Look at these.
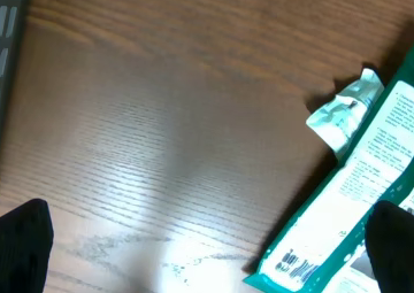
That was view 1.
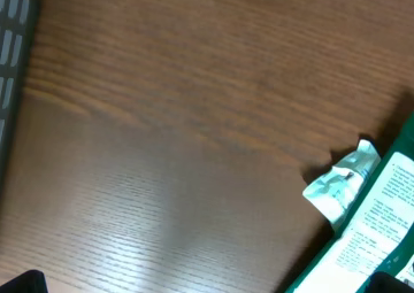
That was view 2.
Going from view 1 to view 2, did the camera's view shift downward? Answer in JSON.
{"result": "no"}

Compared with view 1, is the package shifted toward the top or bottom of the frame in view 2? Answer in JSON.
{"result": "bottom"}

